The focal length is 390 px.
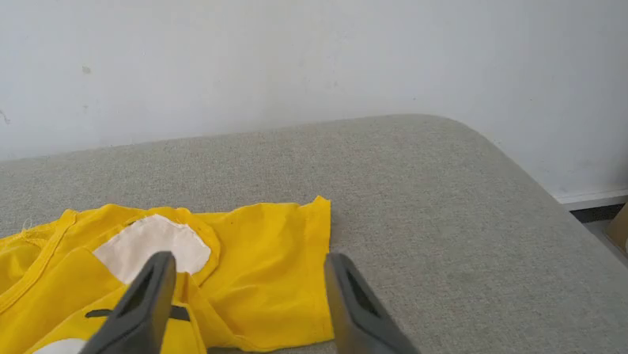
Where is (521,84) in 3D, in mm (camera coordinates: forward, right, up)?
(620, 292, 130)

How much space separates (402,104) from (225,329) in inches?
18.31

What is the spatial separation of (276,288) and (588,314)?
0.20 meters

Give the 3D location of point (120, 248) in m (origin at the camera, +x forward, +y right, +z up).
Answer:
(0.241, -0.128, -0.047)

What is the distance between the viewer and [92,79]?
1.508ft

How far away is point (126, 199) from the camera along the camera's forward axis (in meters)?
0.31

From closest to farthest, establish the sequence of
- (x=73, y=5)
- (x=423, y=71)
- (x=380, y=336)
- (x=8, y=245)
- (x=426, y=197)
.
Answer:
(x=380, y=336) < (x=8, y=245) < (x=426, y=197) < (x=73, y=5) < (x=423, y=71)

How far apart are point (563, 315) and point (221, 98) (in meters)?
0.43

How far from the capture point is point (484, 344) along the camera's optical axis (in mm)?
237

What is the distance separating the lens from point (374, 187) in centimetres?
35.0

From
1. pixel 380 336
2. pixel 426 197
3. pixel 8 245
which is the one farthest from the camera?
pixel 426 197

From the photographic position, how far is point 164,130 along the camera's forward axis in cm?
52.5

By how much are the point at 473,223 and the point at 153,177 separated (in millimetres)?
272

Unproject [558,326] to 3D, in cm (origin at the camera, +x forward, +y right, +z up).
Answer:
(25.6, 14.9, -9.2)

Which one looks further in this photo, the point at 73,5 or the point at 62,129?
the point at 62,129

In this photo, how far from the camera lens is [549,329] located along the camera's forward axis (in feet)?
0.83

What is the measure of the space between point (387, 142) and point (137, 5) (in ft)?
1.03

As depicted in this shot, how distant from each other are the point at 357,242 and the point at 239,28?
0.31 m

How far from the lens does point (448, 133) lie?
17.97 inches

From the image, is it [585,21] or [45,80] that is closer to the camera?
[45,80]

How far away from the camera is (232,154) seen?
0.38 m

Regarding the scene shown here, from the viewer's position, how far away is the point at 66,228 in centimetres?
26.1

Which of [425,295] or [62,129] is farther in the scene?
[62,129]
